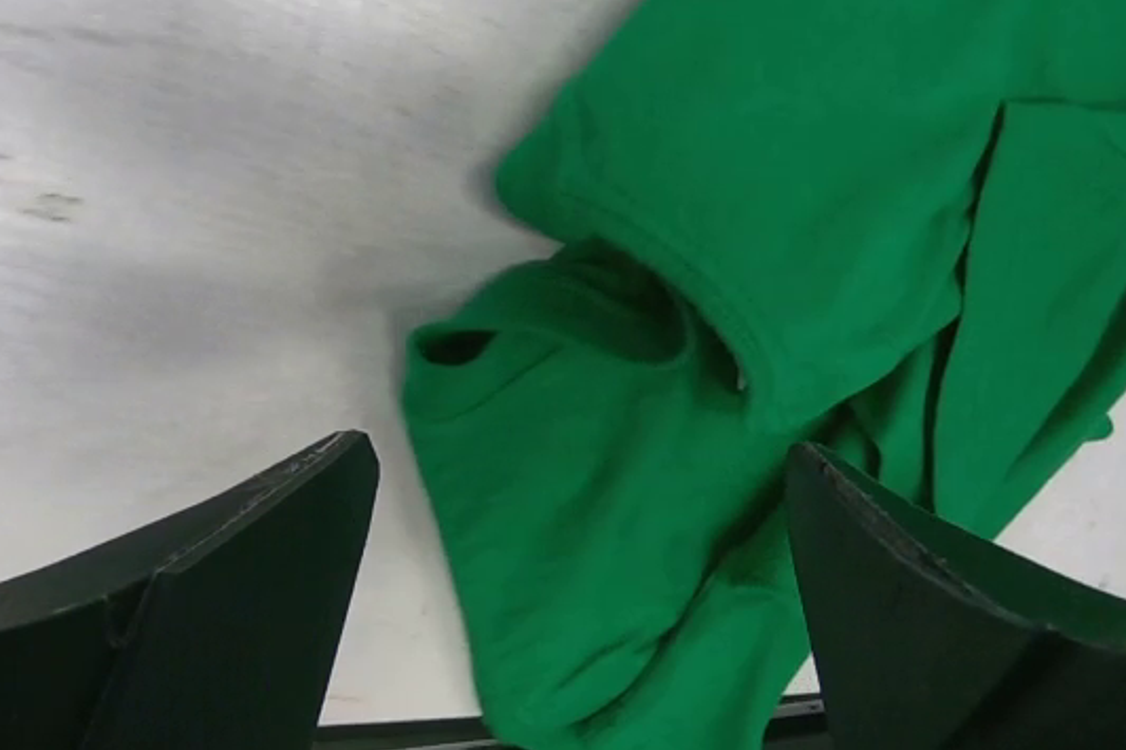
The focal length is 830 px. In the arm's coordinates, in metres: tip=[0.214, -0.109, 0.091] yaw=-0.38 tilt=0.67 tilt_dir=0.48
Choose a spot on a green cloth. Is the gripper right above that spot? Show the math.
Green cloth: pixel (915, 161)
Spot straight below the gripper: (457, 332)
Error right in the image ≈ 0.131 m
Error up in the image ≈ 0.035 m
Image right, in the arm's axes = (cos(yaw), sin(yaw)) = (cos(-0.38), sin(-0.38)) = (0.929, -0.371)
Image up, in the arm's axes = (-sin(yaw), cos(yaw)) = (0.371, 0.929)
Move = error right × image right + error up × image up = 0.131 × (0.929, -0.371) + 0.035 × (0.371, 0.929) = (0.135, -0.016) m
Goal = tip + move = (0.214, -0.109) + (0.135, -0.016) = (0.349, -0.125) m
Distance to move = √(0.135² + (-0.016)²) = 0.136 m
Lined up (within 0.02 m)? 0.136 ≥ 0.02, so no
